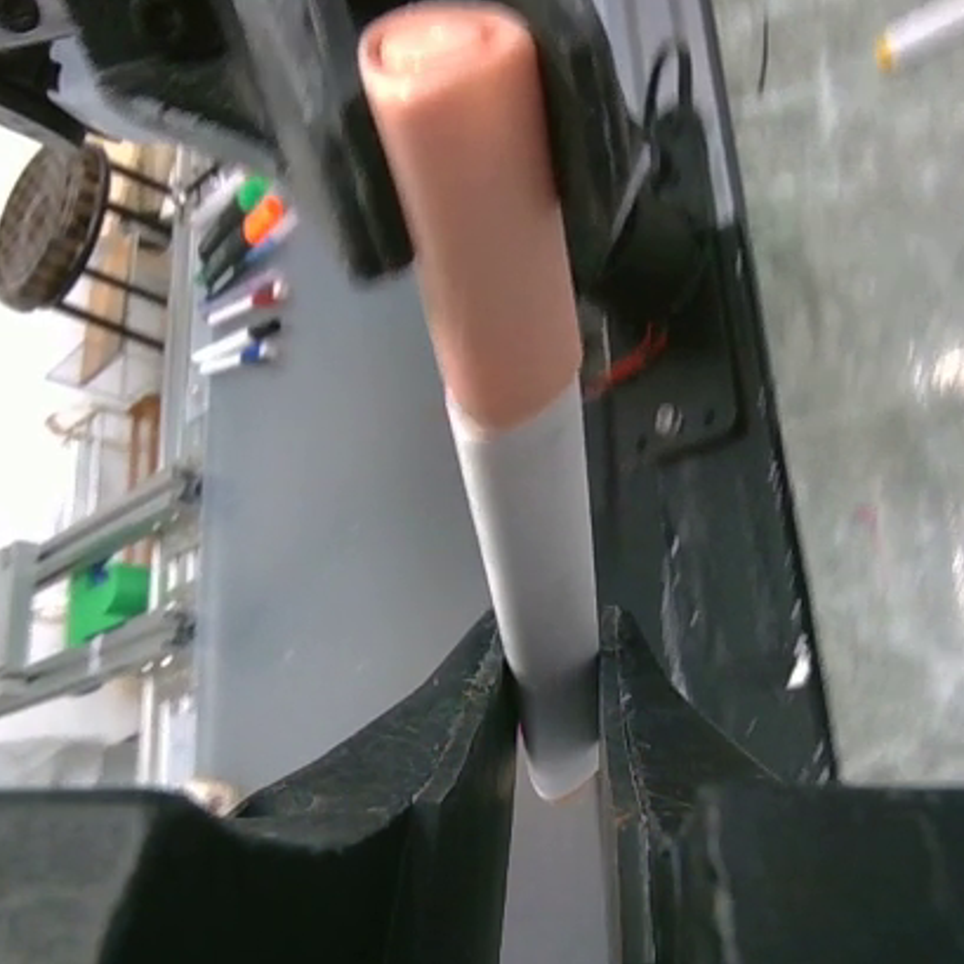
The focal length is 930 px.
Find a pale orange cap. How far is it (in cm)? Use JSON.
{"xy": [446, 67], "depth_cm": 5.9}
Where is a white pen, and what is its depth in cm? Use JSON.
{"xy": [908, 43], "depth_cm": 42.8}
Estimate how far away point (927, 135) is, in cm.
41.7
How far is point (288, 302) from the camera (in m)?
0.732
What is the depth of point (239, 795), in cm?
64.4
